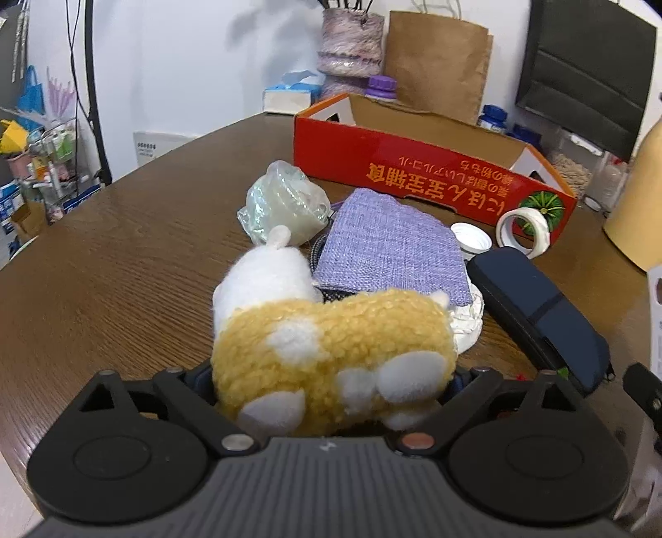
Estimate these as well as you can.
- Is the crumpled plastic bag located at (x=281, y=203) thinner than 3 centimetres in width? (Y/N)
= N
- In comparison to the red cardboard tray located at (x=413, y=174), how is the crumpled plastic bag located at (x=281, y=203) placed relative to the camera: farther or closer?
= closer
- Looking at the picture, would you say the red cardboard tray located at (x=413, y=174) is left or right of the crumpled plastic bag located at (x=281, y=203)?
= right
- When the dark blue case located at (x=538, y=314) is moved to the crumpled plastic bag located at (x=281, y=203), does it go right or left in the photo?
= left
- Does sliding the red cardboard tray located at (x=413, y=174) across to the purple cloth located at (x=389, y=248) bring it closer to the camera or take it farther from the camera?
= closer
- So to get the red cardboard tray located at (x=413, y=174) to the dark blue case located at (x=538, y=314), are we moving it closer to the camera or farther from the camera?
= closer
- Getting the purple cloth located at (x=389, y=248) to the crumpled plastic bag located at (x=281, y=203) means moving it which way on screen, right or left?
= left
